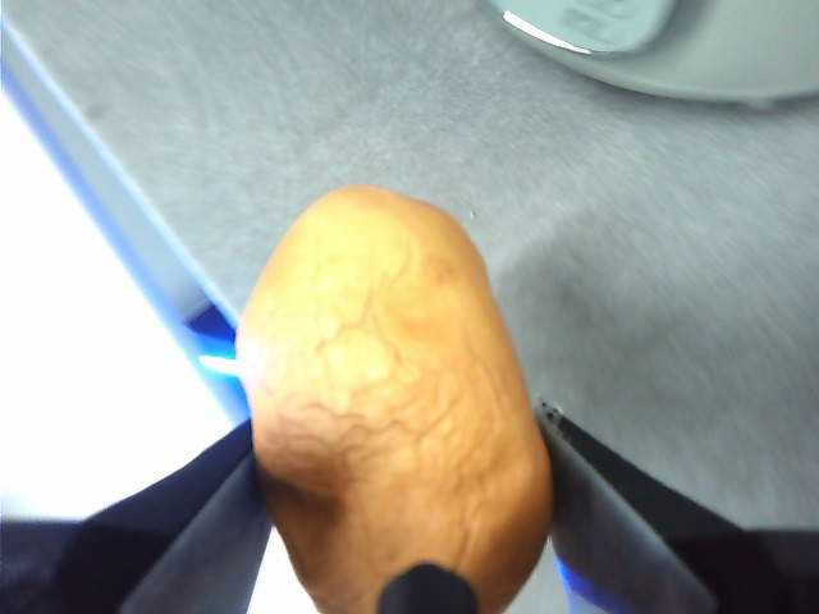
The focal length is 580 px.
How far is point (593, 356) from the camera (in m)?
0.231
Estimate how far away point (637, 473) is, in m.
0.100
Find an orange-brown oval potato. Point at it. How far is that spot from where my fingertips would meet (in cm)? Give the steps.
Where the fingertips would meet: at (419, 416), depth ≈ 13.4 cm
Orange-brown oval potato: at (402, 457), depth ≈ 8.6 cm
Forward = object depth - fingertip depth = 8.6 - 13.4 = -4.8 cm
Right of the fingertips ≈ -0.2 cm
Down from the fingertips ≈ -0.3 cm
Distance = √(forward² + right² + down²) = √((-4.8)² + (-0.2)² + (-0.3)²) = 4.8 cm
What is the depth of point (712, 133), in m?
0.233
